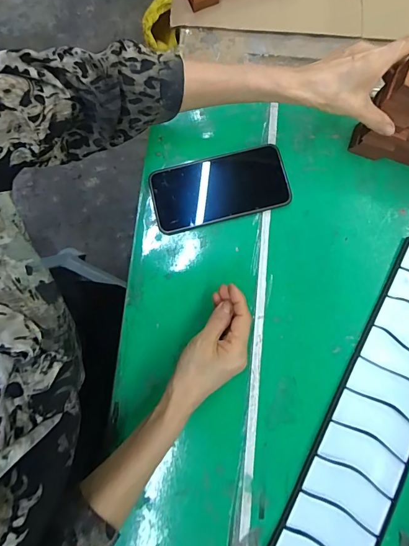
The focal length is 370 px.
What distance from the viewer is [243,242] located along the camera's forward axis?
43.8cm

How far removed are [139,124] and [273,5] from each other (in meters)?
0.281

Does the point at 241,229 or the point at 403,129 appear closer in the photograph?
the point at 403,129

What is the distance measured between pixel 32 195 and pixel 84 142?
902 millimetres

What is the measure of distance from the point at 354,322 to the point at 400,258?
9.4 cm

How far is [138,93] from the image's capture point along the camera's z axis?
305 millimetres

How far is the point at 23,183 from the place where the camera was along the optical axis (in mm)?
1116

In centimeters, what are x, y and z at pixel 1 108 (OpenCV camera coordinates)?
(-13.9, -11.5, 23.9)

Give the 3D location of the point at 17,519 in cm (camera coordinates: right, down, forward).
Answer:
(-11.1, 14.0, 26.7)

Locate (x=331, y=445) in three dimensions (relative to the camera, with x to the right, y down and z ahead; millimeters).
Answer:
(138, 173, 438)

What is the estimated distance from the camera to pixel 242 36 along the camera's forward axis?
0.431 m

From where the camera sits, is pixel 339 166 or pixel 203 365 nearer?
pixel 203 365

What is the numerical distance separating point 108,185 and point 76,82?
0.878 m

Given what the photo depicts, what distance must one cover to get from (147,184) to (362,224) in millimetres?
268

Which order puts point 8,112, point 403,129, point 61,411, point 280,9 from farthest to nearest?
point 280,9 > point 403,129 > point 61,411 > point 8,112

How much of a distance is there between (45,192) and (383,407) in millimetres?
1040

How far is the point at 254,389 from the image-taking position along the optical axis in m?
0.445

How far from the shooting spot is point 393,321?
43.3cm

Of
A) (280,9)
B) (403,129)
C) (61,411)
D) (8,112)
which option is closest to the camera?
(8,112)

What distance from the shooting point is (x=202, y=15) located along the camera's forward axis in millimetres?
427

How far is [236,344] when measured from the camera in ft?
1.245

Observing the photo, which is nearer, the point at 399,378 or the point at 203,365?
the point at 203,365

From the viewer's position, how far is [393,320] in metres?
0.432
